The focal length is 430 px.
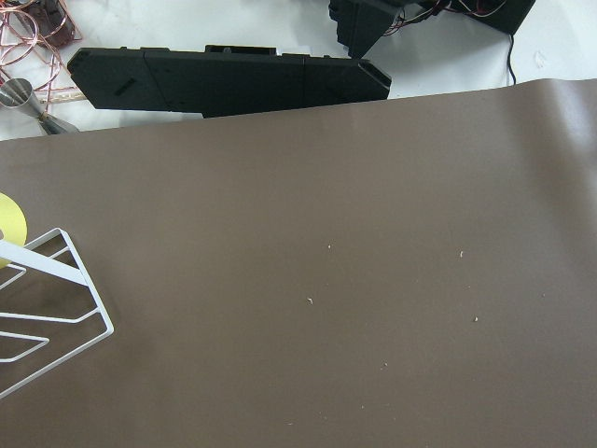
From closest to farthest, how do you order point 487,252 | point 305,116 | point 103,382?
1. point 103,382
2. point 487,252
3. point 305,116

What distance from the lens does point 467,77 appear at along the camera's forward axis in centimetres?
66.8

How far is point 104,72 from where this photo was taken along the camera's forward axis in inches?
20.59

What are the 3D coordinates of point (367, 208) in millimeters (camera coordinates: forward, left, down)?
(497, -78, -21)

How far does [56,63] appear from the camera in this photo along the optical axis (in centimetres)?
65.9

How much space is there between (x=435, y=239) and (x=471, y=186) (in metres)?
0.081

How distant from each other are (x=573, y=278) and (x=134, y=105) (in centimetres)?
58.2

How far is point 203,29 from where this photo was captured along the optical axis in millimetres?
682

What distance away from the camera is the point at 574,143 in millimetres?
523

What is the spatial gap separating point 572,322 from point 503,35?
0.468m

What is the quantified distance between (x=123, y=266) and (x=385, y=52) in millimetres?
498

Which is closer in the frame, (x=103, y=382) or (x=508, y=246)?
(x=103, y=382)

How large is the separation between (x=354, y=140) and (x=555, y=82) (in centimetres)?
26.5

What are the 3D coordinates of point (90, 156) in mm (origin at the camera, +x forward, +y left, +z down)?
(510, 246, -83)

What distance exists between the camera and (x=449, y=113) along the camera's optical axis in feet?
1.749

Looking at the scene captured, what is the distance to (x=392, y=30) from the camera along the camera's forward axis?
686 millimetres

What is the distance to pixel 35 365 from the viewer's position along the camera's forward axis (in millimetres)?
443

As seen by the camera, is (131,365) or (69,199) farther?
(69,199)

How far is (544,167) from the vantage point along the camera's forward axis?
20.27 inches

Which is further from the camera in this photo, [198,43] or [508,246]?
[198,43]

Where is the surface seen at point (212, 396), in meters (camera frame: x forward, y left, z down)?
(0.438, 0.088, 0.171)

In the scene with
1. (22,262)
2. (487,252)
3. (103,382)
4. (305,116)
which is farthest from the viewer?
(305,116)

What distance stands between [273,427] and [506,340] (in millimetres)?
258
